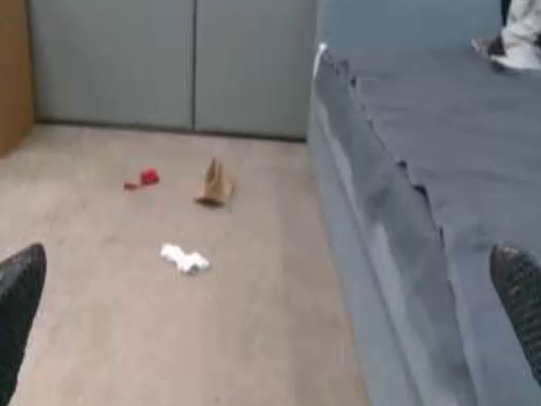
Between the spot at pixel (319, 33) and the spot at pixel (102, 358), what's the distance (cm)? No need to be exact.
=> about 103cm
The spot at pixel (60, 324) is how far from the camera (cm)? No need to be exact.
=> about 84cm
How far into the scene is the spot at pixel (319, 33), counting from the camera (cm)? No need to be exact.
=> about 154cm
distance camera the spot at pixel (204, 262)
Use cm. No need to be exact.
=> about 107cm
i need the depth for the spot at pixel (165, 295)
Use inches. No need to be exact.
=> about 38in
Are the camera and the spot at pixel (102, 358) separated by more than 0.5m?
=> yes
